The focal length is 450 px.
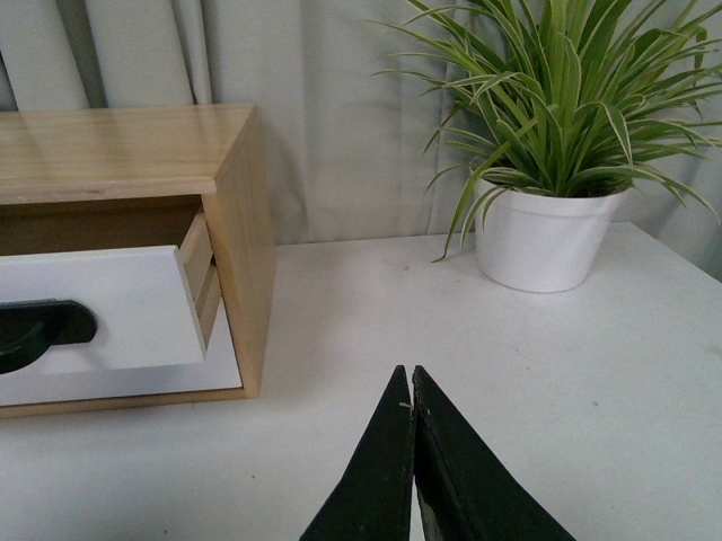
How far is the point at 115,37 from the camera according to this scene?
479 mm

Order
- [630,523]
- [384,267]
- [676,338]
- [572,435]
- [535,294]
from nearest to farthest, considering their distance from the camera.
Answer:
[630,523] < [572,435] < [676,338] < [535,294] < [384,267]

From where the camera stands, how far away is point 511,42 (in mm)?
485

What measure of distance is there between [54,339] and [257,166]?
1.011ft

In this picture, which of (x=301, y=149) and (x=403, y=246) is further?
(x=403, y=246)

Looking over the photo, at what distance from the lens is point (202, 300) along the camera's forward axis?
0.914ft

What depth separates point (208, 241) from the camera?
31.2 centimetres

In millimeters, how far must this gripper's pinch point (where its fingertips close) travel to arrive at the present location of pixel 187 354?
204

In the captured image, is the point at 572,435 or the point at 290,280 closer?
the point at 572,435

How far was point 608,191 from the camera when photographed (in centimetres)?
50.2

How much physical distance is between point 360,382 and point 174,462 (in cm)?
17.2

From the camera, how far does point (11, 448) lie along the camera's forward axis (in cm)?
36.9

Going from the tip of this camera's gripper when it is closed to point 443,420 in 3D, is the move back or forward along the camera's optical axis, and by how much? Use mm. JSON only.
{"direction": "back", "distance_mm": 21}

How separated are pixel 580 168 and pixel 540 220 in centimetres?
7.3

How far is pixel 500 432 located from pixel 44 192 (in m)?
0.384

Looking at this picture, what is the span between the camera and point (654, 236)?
707mm

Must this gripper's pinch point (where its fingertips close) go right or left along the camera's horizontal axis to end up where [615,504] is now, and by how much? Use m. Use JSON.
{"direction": "right", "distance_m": 0.176}

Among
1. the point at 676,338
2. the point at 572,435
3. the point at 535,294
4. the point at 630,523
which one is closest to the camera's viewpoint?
the point at 630,523

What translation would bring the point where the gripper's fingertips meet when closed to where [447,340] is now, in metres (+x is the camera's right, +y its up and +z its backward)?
(0.083, -0.047, -0.378)

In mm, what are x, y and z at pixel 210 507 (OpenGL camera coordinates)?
(-110, -169, -324)

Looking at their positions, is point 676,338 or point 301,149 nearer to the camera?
point 676,338

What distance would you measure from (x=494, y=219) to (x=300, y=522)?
376 millimetres

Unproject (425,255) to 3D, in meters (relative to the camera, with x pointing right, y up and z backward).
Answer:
(0.090, 0.029, -0.627)

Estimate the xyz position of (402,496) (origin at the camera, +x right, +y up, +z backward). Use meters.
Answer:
(0.006, -0.031, -0.063)

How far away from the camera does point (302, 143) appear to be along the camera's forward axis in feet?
1.885

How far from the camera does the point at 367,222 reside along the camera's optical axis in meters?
0.659

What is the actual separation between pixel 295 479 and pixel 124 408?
0.578ft
